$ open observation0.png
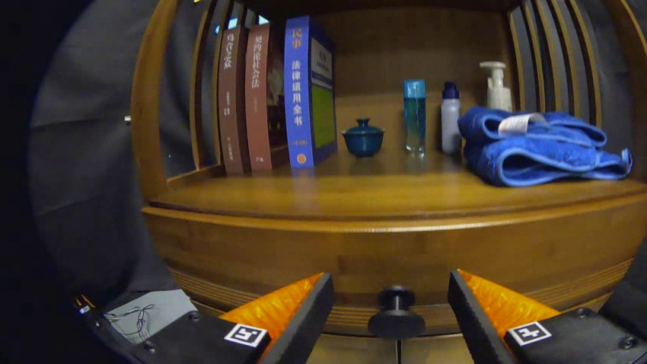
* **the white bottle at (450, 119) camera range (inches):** 13.8
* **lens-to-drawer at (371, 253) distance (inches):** 6.0
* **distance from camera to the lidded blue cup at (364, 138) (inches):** 14.7
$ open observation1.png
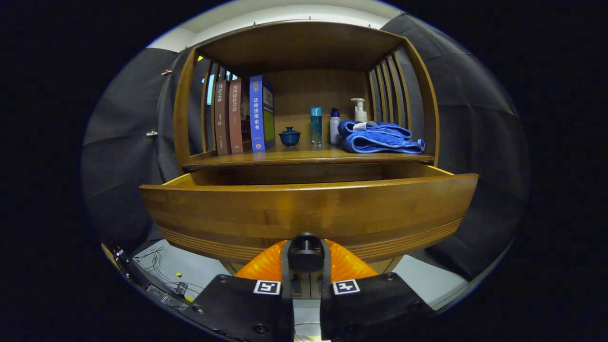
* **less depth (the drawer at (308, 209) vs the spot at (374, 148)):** drawer at (308, 209)
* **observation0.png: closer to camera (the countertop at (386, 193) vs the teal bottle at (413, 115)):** countertop
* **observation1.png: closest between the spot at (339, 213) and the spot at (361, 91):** spot at (339, 213)
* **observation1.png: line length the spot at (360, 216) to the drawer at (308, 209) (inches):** 1.9
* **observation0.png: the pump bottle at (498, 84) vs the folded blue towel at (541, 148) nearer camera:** folded blue towel
